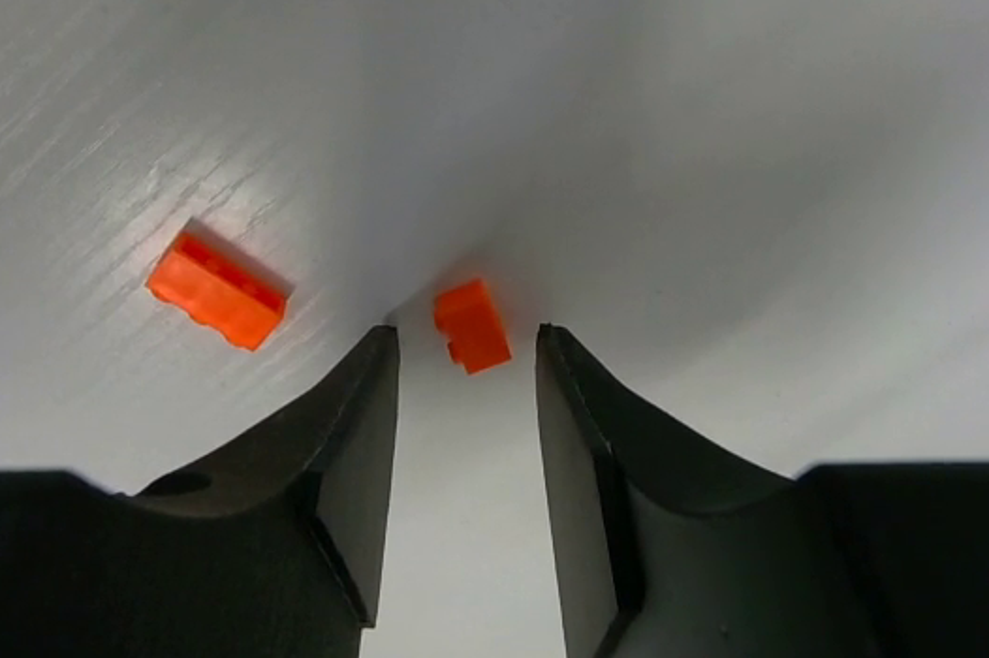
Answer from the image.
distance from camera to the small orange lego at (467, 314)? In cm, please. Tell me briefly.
Roughly 14.6 cm.
